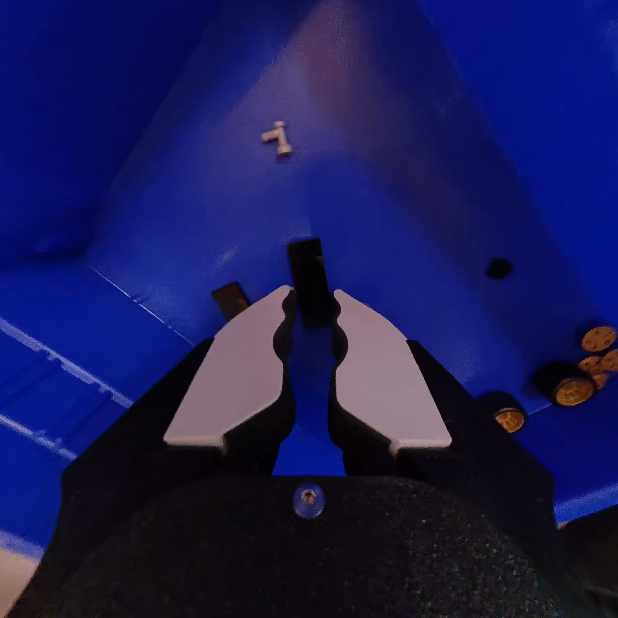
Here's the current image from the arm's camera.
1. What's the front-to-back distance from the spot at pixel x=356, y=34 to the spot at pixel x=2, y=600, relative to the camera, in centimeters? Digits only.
12
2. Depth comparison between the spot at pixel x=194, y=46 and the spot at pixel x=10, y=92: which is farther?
spot at pixel x=194, y=46
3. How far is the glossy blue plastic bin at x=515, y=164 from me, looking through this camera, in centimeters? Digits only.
12
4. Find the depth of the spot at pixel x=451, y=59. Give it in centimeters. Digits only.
10
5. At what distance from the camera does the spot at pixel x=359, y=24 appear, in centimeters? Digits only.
10
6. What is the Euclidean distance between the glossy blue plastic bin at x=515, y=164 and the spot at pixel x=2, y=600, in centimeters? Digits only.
47
